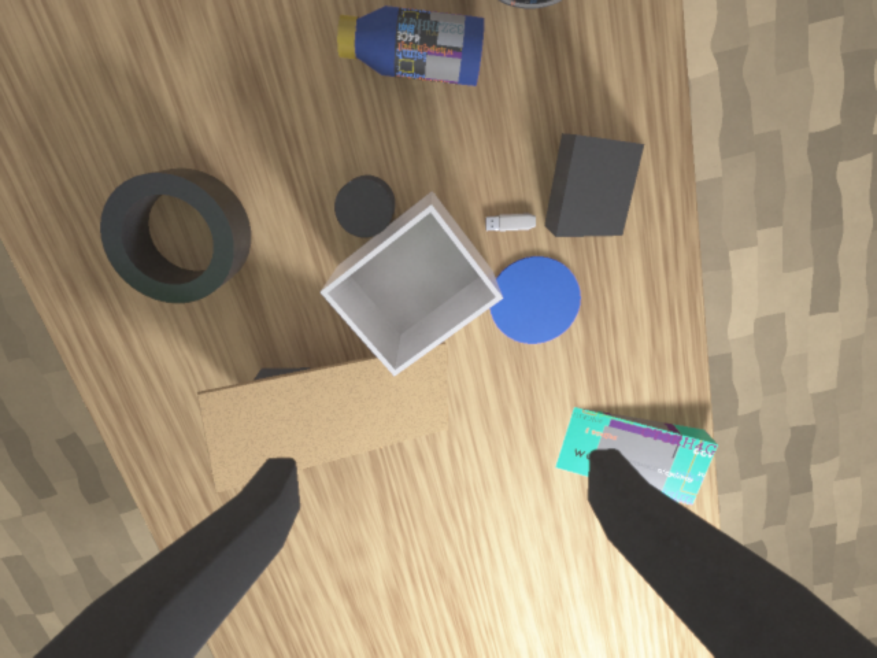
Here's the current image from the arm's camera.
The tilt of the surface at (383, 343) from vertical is 0 degrees.
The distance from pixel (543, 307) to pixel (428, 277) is 11.4 centimeters.
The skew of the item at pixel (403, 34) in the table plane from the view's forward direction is 83 degrees.
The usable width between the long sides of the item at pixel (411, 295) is 8.5 centimeters.
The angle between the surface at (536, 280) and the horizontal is 0 degrees.
